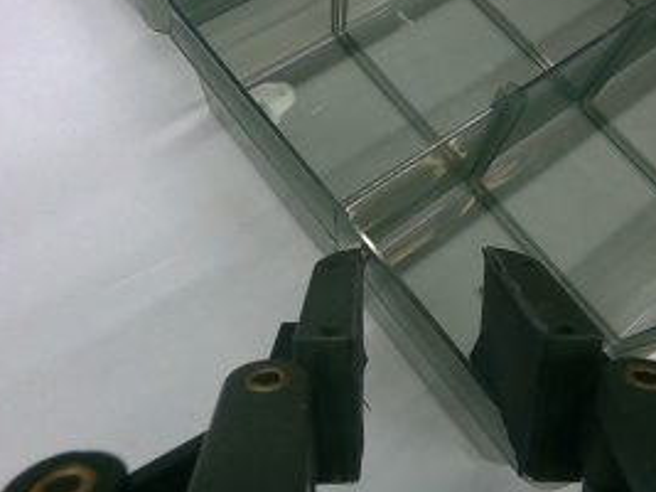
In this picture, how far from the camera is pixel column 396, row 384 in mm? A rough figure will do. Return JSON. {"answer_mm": 147}
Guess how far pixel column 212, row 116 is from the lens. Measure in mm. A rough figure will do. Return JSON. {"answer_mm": 220}
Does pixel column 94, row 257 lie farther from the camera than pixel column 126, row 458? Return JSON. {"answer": true}
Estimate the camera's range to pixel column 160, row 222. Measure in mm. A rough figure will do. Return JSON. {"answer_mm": 205}
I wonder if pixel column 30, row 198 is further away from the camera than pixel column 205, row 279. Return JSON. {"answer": true}
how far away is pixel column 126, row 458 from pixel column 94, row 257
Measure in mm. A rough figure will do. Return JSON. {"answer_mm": 76}
